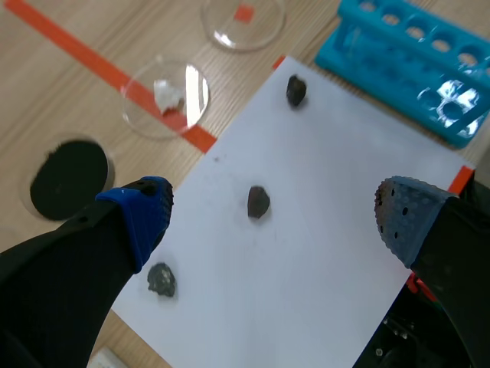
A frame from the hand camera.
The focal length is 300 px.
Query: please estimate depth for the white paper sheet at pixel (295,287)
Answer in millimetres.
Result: 254mm
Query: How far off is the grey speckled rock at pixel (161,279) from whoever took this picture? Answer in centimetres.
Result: 24.4cm
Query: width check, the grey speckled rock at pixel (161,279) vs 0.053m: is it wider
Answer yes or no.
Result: No
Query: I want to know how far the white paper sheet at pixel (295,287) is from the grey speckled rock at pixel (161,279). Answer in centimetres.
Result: 11.1cm
